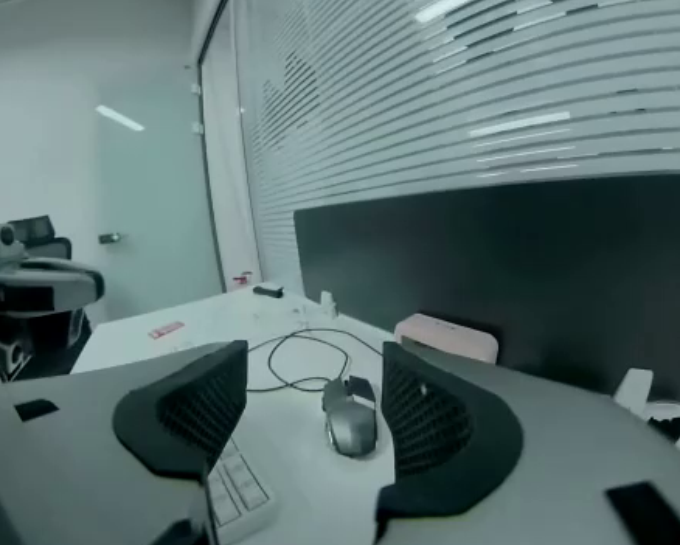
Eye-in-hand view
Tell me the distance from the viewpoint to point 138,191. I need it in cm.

123.3 centimeters

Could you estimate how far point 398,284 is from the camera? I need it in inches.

15.1 inches

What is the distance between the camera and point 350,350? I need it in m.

0.418 meters

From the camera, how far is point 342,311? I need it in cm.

52.0 centimeters

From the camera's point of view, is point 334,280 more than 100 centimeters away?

No

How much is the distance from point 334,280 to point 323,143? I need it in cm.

32.3 centimeters

